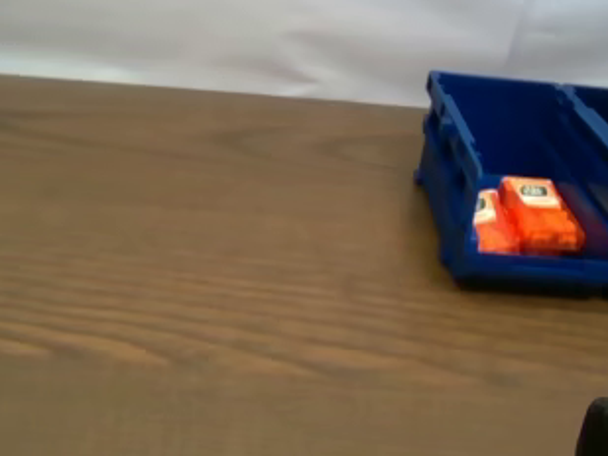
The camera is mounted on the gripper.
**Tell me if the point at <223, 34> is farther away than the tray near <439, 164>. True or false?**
true

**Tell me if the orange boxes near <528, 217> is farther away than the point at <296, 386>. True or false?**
true

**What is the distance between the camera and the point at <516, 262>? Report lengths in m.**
0.383

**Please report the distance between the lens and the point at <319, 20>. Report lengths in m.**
0.576

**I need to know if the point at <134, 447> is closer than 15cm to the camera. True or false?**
false

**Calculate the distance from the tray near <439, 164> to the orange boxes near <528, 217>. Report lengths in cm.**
6.9

